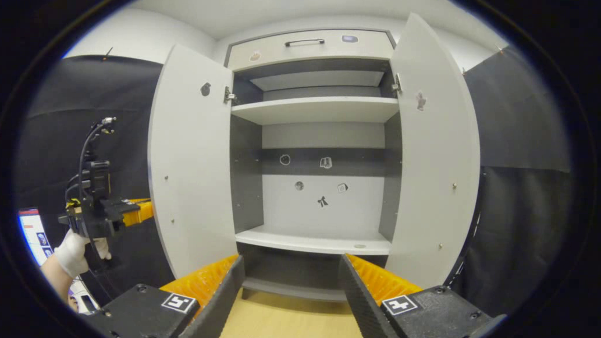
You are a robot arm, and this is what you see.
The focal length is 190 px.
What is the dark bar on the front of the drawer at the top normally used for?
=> It is a handle used to pull the drawer open.
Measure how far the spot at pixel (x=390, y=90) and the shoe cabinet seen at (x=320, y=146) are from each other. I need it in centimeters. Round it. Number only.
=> 39
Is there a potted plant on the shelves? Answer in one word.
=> No
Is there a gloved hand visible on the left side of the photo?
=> Yes, a white-gloved hand.
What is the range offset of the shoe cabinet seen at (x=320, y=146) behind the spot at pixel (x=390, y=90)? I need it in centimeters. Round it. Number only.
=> 28
